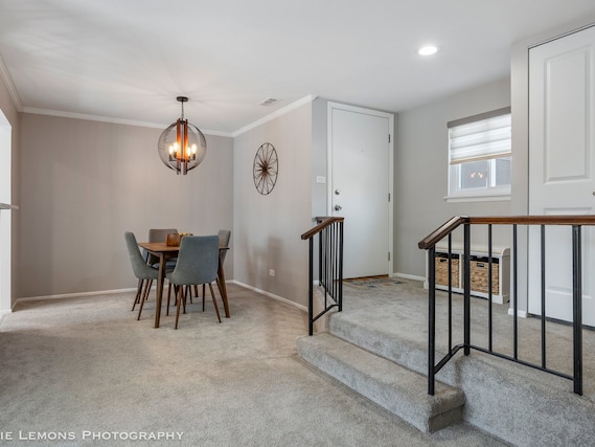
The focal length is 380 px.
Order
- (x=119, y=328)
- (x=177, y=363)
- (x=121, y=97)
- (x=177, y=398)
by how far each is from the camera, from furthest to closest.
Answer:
(x=121, y=97) → (x=119, y=328) → (x=177, y=363) → (x=177, y=398)

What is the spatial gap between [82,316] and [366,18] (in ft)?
12.8

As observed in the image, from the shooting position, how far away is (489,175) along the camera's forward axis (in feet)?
13.2

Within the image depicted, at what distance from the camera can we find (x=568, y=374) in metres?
1.89

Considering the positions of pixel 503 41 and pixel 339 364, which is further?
pixel 503 41

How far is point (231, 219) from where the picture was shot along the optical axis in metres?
6.09

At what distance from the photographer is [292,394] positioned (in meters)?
2.31

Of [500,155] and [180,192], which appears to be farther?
[180,192]

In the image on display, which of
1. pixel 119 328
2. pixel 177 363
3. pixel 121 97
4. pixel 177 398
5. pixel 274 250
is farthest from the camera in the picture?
pixel 274 250

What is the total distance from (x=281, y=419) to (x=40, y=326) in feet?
9.47

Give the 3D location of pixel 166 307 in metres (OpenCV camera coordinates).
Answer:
(-1.50, 0.96, 4.27)

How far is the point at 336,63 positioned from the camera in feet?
11.1

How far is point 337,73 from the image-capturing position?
3.63 m

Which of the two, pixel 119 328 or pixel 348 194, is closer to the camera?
pixel 119 328

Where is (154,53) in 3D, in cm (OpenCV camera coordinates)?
(-120, -142, 312)

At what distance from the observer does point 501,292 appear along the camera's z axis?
3.54 meters

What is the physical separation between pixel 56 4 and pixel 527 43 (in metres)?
3.35

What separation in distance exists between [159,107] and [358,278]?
323cm

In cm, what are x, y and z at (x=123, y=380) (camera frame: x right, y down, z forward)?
(-114, 103, 245)

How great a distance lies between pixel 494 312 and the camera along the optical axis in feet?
10.3

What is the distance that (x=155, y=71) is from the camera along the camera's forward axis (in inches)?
137

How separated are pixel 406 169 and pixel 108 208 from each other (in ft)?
13.2

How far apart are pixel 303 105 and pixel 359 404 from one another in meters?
3.26
